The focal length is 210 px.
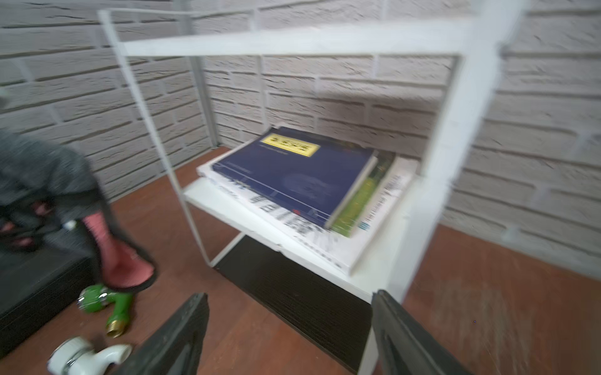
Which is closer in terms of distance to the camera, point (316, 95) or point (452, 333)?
point (452, 333)

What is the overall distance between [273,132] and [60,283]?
442 millimetres

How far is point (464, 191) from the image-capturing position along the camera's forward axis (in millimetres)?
439

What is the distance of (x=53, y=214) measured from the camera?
196 millimetres

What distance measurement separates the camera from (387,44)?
0.089m

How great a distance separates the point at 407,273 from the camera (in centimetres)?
15.2

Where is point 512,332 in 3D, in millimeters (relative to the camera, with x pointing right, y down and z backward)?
(308, 192, -293)

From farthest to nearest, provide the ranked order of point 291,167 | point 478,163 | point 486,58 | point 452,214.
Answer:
point 452,214, point 478,163, point 291,167, point 486,58

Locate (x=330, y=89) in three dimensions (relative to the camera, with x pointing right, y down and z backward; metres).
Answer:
(0.094, -0.216, -0.508)

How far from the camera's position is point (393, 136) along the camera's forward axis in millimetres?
472

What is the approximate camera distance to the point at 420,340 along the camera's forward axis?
65 mm

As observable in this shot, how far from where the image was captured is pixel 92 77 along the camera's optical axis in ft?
1.833

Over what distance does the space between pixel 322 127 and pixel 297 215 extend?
0.399 metres

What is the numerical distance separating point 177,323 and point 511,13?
145mm

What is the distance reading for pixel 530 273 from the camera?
35.4 centimetres

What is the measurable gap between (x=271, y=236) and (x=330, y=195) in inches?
2.90

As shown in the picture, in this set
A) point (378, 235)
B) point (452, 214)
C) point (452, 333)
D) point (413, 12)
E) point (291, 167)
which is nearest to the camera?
point (378, 235)

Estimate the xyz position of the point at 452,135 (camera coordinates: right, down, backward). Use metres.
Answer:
(0.070, -0.020, -0.091)

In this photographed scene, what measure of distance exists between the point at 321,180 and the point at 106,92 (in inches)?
27.46

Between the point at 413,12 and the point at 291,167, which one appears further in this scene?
the point at 413,12

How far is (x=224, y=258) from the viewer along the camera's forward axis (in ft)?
1.375

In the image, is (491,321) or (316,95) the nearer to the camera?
(491,321)

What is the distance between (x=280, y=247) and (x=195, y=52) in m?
0.173
